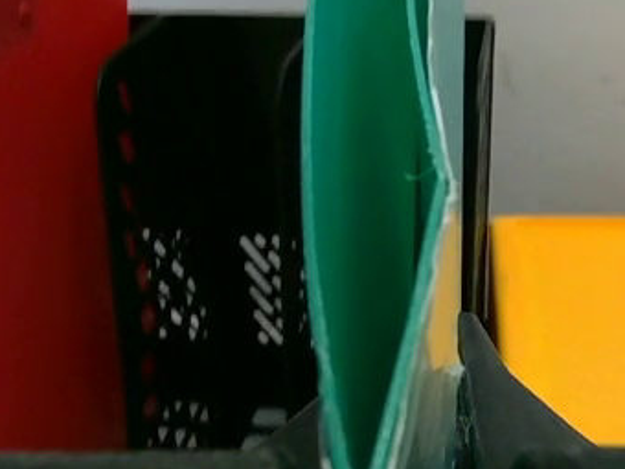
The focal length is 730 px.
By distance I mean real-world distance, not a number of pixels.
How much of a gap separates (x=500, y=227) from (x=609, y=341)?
101mm

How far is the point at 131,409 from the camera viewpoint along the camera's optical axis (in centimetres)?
37.1

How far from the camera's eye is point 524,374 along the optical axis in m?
0.296

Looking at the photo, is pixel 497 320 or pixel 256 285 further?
pixel 256 285

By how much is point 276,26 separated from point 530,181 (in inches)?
8.57

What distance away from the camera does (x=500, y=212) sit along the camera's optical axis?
0.508 metres

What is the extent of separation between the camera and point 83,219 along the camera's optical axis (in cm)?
36.4

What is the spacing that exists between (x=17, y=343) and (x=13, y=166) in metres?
0.078

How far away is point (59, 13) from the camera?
316 mm

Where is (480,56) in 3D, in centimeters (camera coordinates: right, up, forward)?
(7.6, 8.1, 31.9)

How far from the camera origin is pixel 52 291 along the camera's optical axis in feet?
1.161

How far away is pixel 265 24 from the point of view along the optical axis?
36.6 centimetres

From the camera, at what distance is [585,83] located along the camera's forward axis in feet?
1.431

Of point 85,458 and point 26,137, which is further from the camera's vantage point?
point 26,137

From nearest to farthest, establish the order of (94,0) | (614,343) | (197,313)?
1. (614,343)
2. (94,0)
3. (197,313)

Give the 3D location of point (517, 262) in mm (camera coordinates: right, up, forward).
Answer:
(105, -14, 361)

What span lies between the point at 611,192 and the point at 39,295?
346 mm

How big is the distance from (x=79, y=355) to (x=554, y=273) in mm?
240

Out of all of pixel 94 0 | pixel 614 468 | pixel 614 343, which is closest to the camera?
pixel 614 468

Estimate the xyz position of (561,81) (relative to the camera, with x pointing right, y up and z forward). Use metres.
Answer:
(0.159, 0.098, 0.442)

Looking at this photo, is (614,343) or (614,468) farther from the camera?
(614,343)

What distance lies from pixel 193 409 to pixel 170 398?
40 millimetres

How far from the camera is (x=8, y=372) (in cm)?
33.6
